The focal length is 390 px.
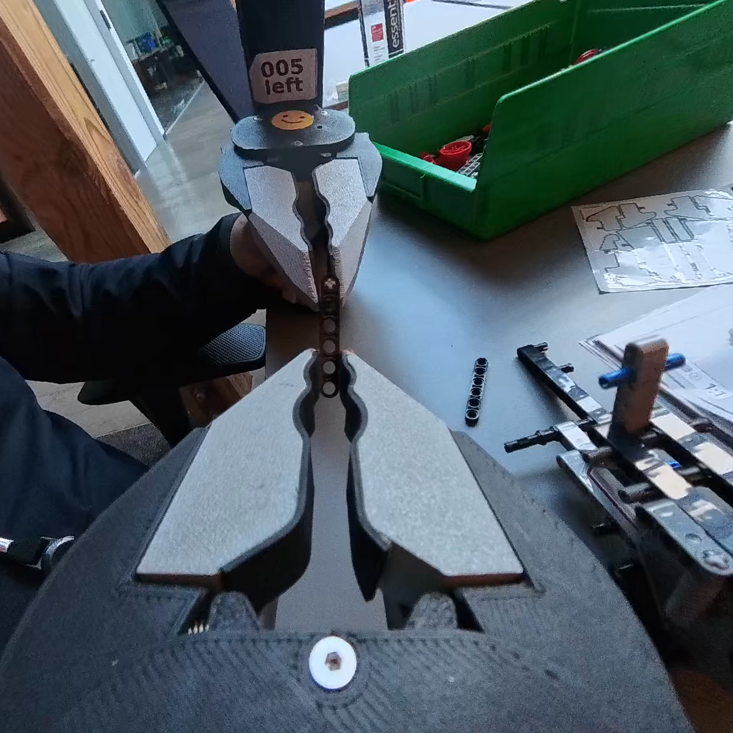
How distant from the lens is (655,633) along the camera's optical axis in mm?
135

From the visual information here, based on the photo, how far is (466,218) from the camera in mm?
330

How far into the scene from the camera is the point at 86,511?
0.269 m

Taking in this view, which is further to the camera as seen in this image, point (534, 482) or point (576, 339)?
point (576, 339)

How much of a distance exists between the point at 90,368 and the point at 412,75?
45.2cm

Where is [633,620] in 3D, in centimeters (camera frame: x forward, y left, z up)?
(6.0, -3.9, -3.8)

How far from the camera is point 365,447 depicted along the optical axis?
0.091 metres

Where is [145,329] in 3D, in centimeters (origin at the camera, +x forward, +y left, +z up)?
(38.0, 22.4, 3.5)

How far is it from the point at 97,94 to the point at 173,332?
15.401 feet

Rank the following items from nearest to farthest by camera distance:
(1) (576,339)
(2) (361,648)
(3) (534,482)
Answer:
(2) (361,648)
(3) (534,482)
(1) (576,339)

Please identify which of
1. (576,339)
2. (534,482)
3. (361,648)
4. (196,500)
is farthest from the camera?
(576,339)

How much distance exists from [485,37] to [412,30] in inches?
36.48

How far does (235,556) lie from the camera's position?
0.062 m

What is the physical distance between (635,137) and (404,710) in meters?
0.423

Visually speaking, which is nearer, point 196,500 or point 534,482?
point 196,500

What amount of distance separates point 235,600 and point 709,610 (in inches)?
5.15

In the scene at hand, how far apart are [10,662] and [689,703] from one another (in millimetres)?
186

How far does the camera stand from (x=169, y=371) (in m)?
0.423

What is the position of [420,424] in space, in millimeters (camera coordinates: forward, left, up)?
(98, -13, -15)

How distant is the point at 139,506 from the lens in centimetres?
7.0

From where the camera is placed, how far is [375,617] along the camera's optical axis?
15.9 cm

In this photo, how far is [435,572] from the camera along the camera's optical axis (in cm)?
6.3
